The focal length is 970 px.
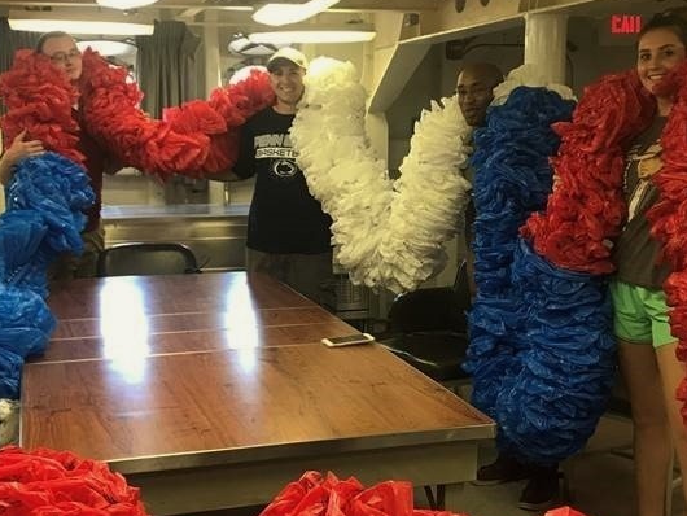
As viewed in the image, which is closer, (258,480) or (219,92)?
(258,480)

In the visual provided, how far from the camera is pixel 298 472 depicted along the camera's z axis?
6.81 feet

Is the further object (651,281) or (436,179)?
(436,179)

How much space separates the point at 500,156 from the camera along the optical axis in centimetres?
335

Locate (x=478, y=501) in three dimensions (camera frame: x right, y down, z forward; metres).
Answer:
(0.52, 0.93, 3.69)

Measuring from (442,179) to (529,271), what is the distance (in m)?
0.71

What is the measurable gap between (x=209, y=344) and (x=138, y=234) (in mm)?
3341

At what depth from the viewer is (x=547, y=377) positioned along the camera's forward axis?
313cm

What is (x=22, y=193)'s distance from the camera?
3.35 metres

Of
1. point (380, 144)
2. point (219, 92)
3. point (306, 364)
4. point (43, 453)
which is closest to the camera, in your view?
point (43, 453)

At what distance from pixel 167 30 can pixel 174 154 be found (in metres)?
3.37

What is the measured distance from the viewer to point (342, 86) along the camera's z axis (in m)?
4.11

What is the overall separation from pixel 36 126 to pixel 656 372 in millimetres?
2304

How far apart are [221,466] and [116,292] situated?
214cm

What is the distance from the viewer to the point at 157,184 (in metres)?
7.55

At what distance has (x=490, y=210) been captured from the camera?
343 centimetres

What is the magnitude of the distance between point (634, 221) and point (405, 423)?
1108mm

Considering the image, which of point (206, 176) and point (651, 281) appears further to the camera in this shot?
point (206, 176)

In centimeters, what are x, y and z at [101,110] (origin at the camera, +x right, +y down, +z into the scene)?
(-98, -59, 398)

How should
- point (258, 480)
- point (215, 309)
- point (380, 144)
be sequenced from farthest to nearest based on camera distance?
point (380, 144)
point (215, 309)
point (258, 480)

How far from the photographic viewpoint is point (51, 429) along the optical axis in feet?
6.94

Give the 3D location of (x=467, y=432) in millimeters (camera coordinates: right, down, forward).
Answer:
(270, 381, 2109)

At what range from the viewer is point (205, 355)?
2.83 metres
